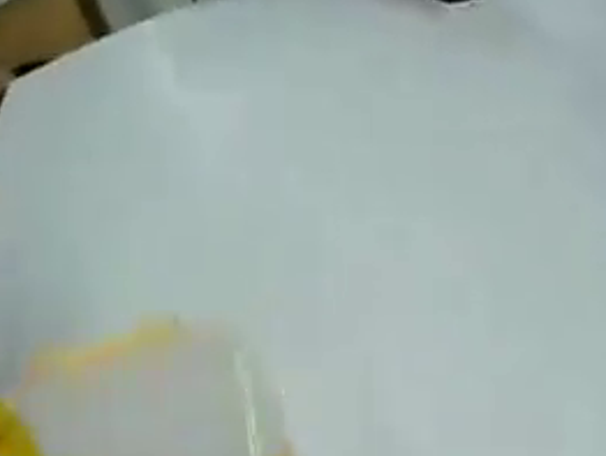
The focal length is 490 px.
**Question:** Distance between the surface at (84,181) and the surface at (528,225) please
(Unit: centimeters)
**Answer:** ~32.0cm

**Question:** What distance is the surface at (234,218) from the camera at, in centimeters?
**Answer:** Depth: 30.1cm.

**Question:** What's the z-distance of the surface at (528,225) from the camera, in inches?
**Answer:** Roughly 10.6in from the viewpoint.

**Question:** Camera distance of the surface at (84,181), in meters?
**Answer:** 0.365m from the camera.

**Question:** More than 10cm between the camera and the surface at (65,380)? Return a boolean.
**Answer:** True

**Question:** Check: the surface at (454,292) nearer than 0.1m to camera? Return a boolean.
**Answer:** False

